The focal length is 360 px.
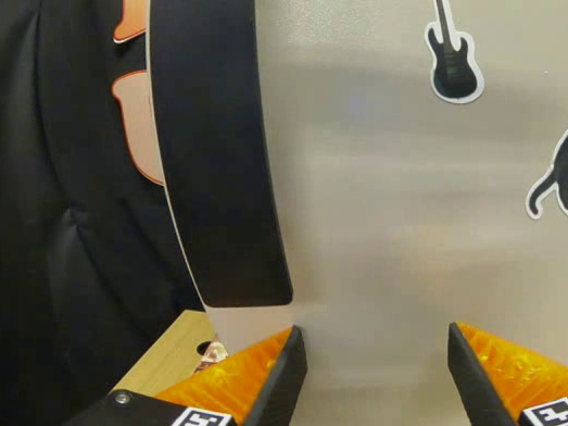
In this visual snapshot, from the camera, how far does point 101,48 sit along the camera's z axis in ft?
1.783

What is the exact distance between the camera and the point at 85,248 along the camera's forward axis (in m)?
0.590

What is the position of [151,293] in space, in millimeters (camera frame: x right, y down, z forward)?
(-294, 201, 699)

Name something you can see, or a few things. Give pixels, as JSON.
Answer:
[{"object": "black guitar sticker", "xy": [453, 40]}, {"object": "pale grey cabinet door", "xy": [431, 209]}, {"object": "long black bar handle", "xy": [214, 100]}]

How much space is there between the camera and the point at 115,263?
0.642 m

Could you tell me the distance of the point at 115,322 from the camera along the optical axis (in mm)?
609

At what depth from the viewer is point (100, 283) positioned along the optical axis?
0.604m

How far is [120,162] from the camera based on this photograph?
629mm

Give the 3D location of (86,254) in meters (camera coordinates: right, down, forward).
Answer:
(-0.388, 0.101, 0.589)

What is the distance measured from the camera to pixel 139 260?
68.6 cm

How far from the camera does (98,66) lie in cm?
55.8
